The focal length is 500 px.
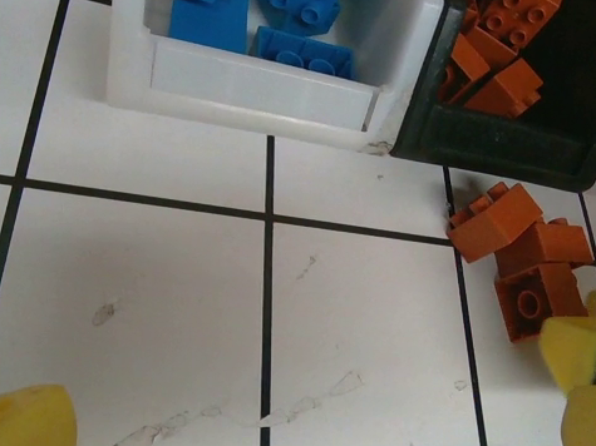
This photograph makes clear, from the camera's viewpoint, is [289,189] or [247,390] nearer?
[247,390]

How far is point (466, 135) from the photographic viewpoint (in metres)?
0.228

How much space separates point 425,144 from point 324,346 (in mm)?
100

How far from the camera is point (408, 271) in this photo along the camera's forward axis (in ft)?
0.773

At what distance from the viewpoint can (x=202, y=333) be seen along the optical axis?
192mm

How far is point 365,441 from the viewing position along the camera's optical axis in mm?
197

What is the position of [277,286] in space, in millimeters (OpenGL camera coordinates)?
(-8, -27, -210)

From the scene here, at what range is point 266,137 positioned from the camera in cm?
23.8

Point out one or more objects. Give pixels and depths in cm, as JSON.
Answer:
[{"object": "black bin", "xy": [501, 145], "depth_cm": 23.6}]

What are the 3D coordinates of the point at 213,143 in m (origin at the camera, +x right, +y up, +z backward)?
(-0.038, 0.036, -0.227)

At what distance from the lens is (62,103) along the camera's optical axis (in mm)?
209

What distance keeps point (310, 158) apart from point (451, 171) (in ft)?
0.272

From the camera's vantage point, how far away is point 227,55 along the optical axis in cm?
19.1

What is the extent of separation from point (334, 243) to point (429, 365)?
69mm

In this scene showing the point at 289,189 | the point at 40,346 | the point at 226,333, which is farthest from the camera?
the point at 289,189

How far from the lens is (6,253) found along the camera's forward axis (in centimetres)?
18.0

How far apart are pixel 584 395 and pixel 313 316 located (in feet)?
0.434

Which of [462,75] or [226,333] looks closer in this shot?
[226,333]
